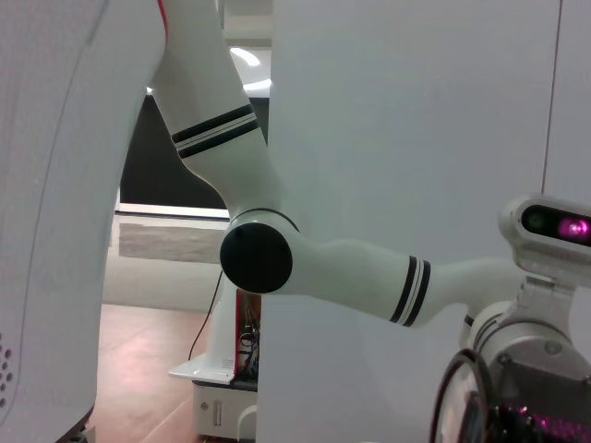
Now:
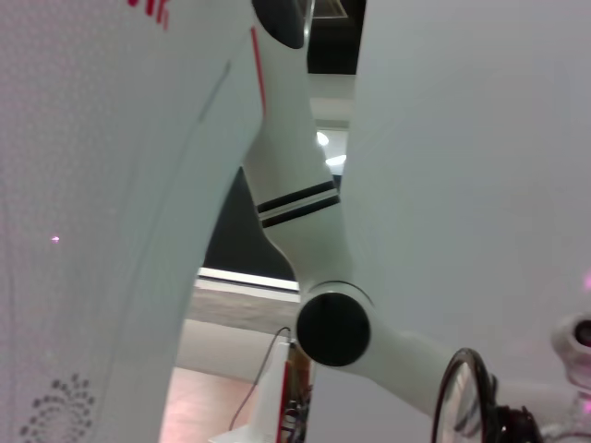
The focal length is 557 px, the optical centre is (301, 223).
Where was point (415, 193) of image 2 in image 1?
[342, 109]
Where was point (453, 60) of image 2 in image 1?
out of view
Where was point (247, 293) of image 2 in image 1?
[193, 227]
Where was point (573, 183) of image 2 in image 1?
[495, 85]
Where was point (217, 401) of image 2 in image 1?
[174, 334]
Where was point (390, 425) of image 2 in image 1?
[336, 338]
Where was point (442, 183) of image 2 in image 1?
[368, 96]
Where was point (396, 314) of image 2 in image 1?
[333, 232]
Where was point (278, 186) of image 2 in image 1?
[192, 114]
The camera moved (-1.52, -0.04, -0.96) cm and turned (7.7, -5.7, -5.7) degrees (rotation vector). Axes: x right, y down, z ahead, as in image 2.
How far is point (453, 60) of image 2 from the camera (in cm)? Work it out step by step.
Same point in image 1: out of view, so can't triangulate
Estimated depth ≈ 72.1 cm
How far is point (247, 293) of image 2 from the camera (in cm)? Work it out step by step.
Same point in image 1: (193, 227)
Lens distortion: small
Corrected for the turn = (193, 227) rotated by (-7.7, 5.7, 5.7) degrees = (245, 294)
Parallax in x = 245 - 247 = -2 px, too small to triangulate
Estimated depth ≈ 343.0 cm
